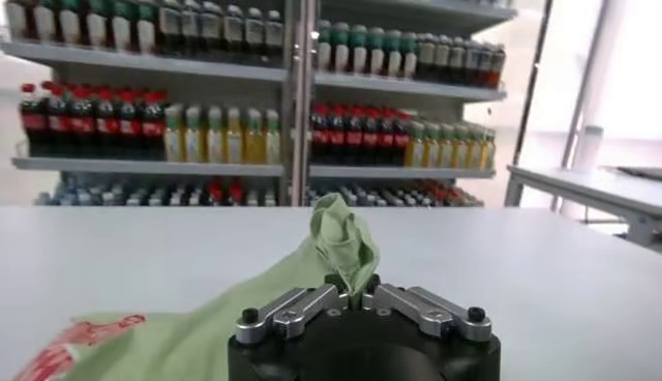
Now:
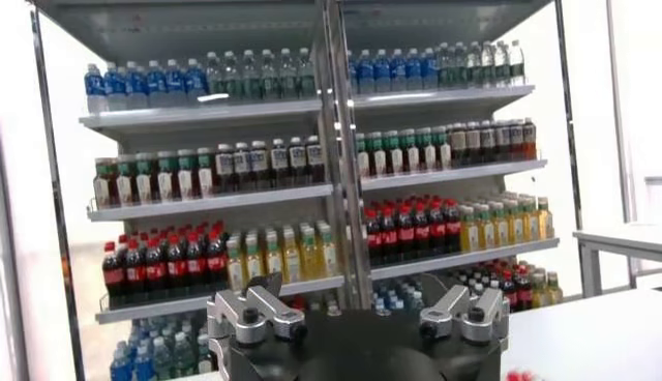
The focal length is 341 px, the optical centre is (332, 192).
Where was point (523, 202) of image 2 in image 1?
[473, 130]
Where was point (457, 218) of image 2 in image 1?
[407, 133]
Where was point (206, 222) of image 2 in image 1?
[148, 88]
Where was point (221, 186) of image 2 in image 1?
[164, 47]
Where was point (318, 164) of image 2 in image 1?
[275, 44]
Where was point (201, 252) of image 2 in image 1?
[136, 114]
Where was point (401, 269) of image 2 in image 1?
[342, 171]
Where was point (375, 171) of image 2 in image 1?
[335, 66]
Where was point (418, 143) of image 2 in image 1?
[385, 46]
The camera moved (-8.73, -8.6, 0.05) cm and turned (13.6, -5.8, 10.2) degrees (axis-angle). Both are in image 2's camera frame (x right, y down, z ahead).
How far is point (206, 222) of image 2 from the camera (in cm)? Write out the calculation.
Same point in image 1: (148, 88)
Lens distortion: small
Without the rotation = (148, 88) rotated by (-13.6, 5.8, -10.2) degrees = (188, 203)
Shift in y = 203 - 222 = -19 px
Pixels from centre = 203 - 192 = 11 px
Depth = (focal length * move down - pixels from centre * move ahead) / shift = (341 * (-8.6) - 11 * 0.05) / (-19) = (-2932.6 - 0.55) / (-19) = -2933.15 / (-19) = 154.4 cm
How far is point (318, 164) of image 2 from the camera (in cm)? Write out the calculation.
Same point in image 1: (275, 44)
Lens distortion: small
Without the rotation = (275, 44) rotated by (-13.6, 5.8, -10.2) degrees = (296, 142)
Shift in x = 296 - 318 = -22 px
Pixels from centre = 296 - 332 = -36 px
Depth = (focal length * move right - pixels from centre * move ahead) / shift = (341 * (-8.73) - (-36) * 0.05) / (-22) = (-2976.93 - (-1.8)) / (-22) = -2975.13 / (-22) = 135.2 cm
